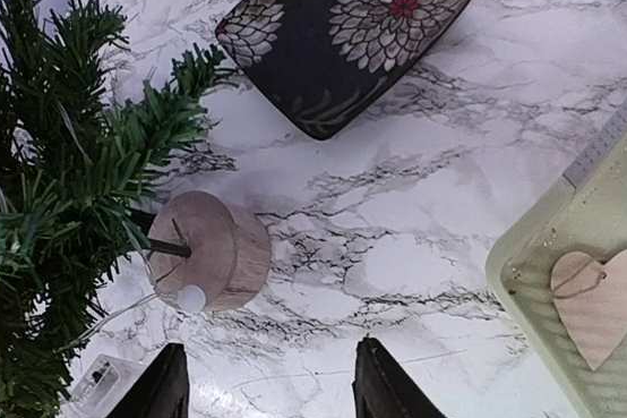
The Euclidean distance from the gripper fingertips to the wooden heart is 22.6 centimeters.
